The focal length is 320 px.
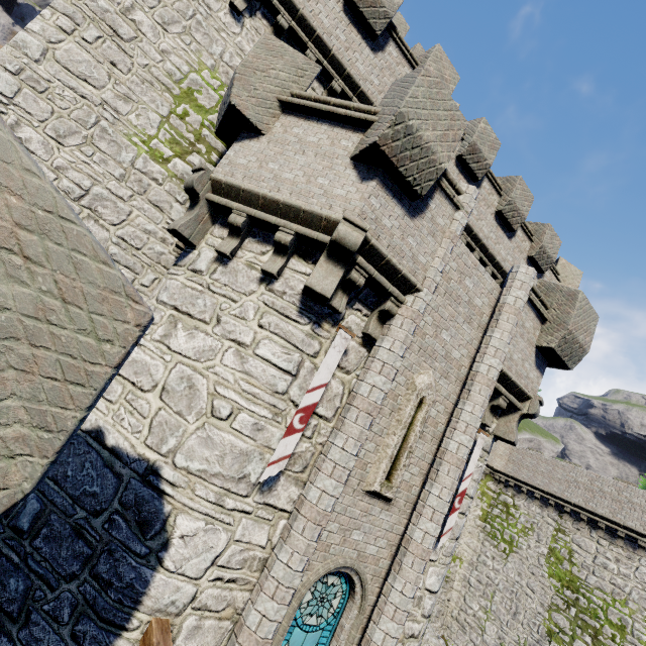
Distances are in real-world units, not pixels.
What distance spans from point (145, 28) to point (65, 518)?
985 centimetres

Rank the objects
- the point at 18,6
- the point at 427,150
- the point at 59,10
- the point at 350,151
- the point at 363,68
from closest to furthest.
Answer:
the point at 427,150 < the point at 350,151 < the point at 59,10 < the point at 363,68 < the point at 18,6

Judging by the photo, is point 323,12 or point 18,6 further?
point 18,6

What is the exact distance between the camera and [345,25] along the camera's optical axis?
30.9 ft

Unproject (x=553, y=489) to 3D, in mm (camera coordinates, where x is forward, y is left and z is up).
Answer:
(24406, -17428, -12546)

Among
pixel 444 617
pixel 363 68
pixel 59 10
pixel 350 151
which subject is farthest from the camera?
pixel 444 617

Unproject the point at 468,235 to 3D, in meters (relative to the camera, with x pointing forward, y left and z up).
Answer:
(12.76, -5.76, 3.45)

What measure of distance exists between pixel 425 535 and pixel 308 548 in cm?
291

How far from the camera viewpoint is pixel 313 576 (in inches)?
229

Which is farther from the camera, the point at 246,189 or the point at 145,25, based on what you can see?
the point at 145,25

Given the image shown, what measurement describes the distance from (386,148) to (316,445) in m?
5.33

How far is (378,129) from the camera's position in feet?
18.2

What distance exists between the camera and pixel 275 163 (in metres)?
6.27

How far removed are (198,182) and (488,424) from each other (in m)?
8.69

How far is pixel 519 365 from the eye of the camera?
838 centimetres

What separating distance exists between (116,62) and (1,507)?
349 inches

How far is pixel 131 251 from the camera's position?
23.7 ft

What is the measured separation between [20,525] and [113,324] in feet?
18.6

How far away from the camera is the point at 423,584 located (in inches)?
295

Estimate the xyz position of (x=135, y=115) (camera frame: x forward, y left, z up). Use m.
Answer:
(7.17, 4.16, 4.61)

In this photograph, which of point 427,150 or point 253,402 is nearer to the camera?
point 253,402

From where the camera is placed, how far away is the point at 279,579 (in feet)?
16.6

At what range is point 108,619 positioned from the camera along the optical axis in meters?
4.48
